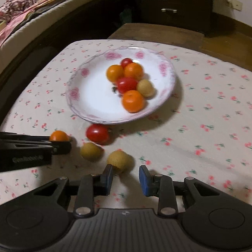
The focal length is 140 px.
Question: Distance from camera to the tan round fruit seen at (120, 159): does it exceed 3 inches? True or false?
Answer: true

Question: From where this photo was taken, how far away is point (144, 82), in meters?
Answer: approx. 0.211 meters

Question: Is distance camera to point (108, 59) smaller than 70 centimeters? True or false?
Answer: true

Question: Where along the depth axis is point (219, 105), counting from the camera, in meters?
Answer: approx. 0.205 meters

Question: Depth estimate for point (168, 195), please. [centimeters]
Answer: approx. 6.9 centimeters

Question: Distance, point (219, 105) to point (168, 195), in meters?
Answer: approx. 0.205 meters

